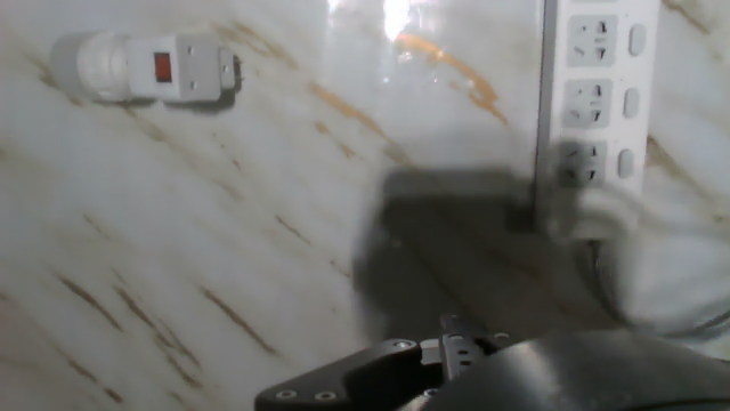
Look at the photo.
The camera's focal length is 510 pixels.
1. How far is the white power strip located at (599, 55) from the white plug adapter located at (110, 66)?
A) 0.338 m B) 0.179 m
A
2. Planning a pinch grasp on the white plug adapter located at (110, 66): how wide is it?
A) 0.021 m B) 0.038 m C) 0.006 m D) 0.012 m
B
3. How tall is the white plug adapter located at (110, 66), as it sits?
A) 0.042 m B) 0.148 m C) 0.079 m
C
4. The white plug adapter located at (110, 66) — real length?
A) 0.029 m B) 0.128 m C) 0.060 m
B
